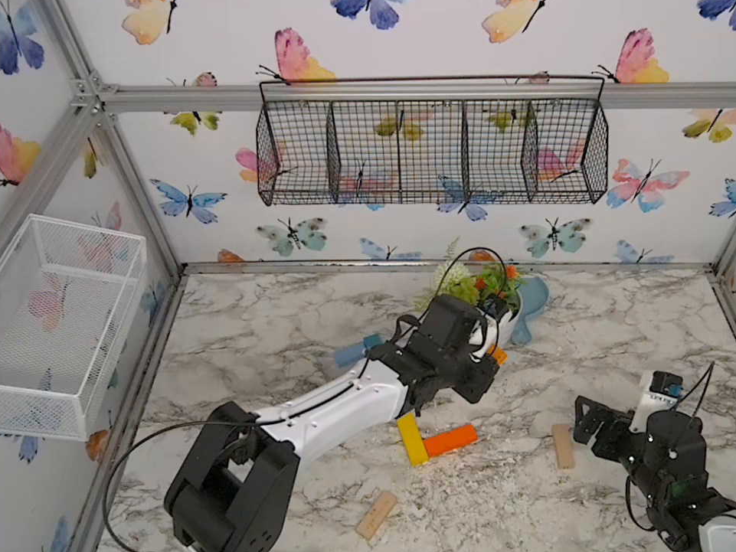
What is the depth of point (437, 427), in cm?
99.6
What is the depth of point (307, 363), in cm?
108.0
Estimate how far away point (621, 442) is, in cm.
79.3
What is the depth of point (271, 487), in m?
0.477
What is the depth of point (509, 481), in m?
0.936
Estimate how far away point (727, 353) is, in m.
1.096
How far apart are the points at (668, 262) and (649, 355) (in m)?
0.290
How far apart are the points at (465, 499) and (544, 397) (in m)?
0.248
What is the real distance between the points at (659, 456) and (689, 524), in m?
0.082
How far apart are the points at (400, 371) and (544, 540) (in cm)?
40.8
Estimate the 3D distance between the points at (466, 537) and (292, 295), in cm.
60.2
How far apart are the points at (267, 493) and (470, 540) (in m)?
0.486
